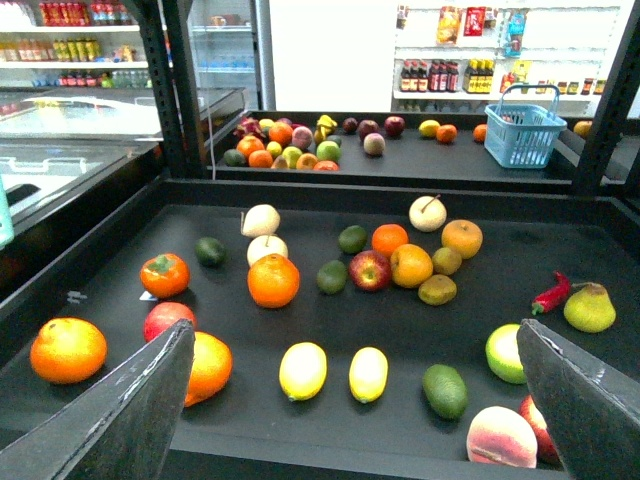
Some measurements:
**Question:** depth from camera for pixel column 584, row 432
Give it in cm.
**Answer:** 7.9cm

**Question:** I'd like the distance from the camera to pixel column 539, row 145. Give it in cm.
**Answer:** 131.2cm

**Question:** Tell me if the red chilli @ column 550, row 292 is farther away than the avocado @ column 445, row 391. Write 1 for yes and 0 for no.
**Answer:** 1

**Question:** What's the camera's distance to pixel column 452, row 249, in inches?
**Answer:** 32.3in

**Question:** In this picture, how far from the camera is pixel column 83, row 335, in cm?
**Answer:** 56.8cm

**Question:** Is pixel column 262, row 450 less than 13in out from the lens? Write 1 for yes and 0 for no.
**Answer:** 0

